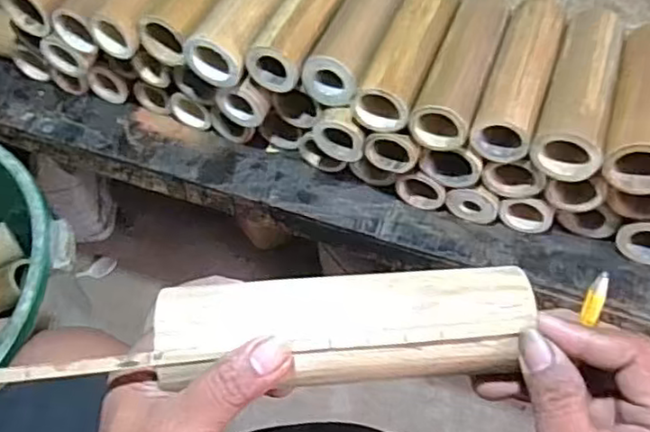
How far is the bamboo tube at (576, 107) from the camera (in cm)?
59.3
